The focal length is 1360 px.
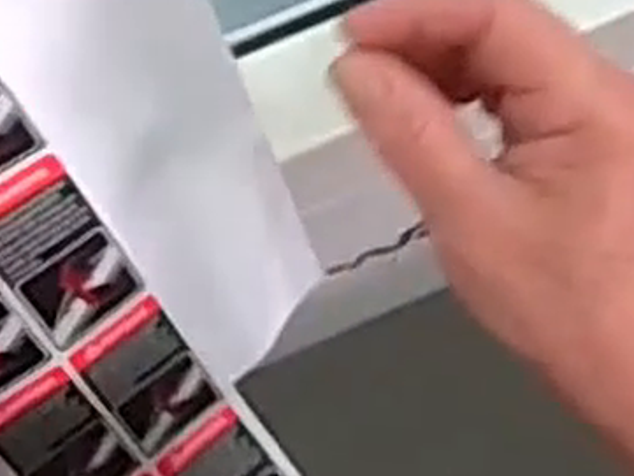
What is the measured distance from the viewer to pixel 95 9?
1.250 feet

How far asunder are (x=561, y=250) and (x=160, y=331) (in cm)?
15.2

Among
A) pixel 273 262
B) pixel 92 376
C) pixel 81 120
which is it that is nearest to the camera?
pixel 81 120

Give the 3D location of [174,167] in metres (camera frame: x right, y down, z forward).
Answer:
(-0.046, -0.023, 0.440)

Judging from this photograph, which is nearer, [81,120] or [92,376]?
[81,120]

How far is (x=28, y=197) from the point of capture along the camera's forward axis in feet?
1.27

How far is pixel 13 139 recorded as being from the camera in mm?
374

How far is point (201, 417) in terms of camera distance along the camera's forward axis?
477mm

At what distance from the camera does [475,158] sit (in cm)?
35.0

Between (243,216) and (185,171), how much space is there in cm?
3.7

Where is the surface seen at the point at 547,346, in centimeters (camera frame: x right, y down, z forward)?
(5.8, 2.8, 35.2)

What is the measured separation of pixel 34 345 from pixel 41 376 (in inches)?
0.59

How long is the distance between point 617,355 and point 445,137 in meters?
0.07

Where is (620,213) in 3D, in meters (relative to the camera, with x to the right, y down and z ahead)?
(0.074, -0.006, 0.345)

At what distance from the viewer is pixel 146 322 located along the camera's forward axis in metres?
0.43

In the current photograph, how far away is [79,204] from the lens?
1.308 ft

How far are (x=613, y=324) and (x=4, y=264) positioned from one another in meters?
0.17

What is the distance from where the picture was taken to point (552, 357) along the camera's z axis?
35.4 cm

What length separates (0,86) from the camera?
14.28 inches

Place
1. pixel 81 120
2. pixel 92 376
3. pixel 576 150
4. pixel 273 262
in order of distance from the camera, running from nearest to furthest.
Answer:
pixel 576 150 < pixel 81 120 < pixel 92 376 < pixel 273 262

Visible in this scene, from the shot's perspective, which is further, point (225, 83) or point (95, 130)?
point (225, 83)

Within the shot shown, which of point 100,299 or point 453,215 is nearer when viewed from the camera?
point 453,215
